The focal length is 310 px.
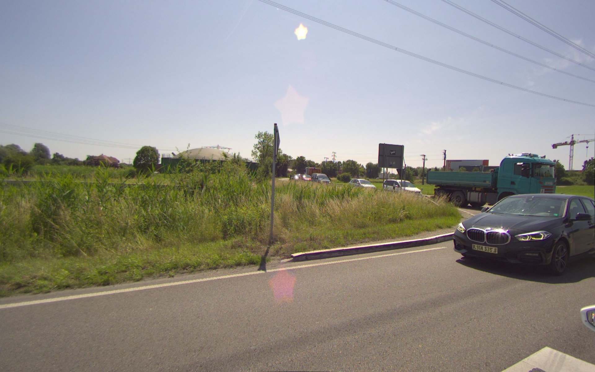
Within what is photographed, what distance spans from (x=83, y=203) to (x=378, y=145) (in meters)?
18.0

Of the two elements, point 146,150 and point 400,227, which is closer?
point 400,227

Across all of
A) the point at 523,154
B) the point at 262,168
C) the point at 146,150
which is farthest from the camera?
the point at 146,150

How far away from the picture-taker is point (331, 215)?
425 inches

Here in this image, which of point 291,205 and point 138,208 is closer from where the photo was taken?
point 138,208

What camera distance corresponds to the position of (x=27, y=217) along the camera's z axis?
6532mm

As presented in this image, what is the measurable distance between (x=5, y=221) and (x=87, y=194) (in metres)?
1.48

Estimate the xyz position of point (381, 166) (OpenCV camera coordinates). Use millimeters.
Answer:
(5726, -1447, 21319)

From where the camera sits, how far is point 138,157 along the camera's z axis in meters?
70.7

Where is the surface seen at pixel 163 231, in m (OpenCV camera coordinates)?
(-3.19, 0.97, 7.16)

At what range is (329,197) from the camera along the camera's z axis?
42.8 ft

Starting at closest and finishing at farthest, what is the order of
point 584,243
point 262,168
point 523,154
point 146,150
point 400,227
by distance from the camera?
point 584,243, point 400,227, point 523,154, point 262,168, point 146,150

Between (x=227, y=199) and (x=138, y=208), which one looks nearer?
(x=138, y=208)

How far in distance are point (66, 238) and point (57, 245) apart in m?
0.28

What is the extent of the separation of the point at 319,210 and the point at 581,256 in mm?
7152

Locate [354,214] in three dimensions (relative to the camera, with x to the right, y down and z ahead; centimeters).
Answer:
(184, 87, 1037)

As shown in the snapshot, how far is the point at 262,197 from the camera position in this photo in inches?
413

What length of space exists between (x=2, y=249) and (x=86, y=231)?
143 cm

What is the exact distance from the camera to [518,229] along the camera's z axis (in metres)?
6.55

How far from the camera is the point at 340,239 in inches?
286

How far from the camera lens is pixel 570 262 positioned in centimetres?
629

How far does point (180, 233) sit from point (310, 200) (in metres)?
4.75

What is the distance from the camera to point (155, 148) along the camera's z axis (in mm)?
74425
